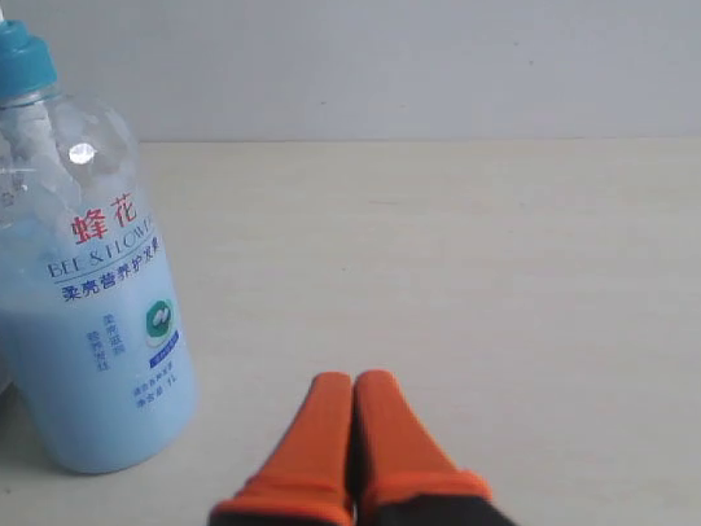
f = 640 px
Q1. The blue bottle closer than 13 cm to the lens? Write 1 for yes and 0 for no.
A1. 0

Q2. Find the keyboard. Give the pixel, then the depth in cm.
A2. Not visible

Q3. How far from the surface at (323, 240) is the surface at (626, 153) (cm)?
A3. Approx. 33 cm

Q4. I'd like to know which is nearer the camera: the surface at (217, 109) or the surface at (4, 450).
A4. The surface at (4, 450)

